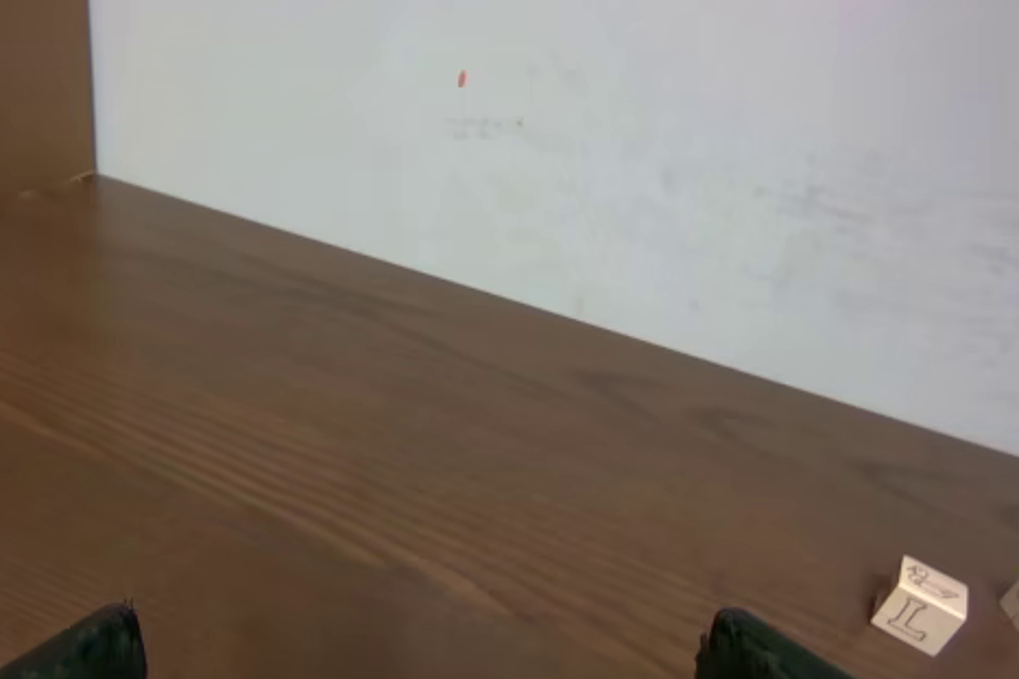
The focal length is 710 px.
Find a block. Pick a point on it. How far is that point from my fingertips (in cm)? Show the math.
Where the fingertips would meet: at (418, 645), depth ≈ 9.5 cm
Block: at (921, 614), depth ≈ 34.1 cm
Forward = object depth - fingertip depth = 34.1 - 9.5 = 24.6 cm
Right of the fingertips ≈ 24.2 cm
Down from the fingertips ≈ 7.3 cm
Distance = √(forward² + right² + down²) = √(24.6² + 24.2² + 7.3²) = 35.3 cm
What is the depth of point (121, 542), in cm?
31.5
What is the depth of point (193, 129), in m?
0.65
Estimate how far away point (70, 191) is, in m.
0.66
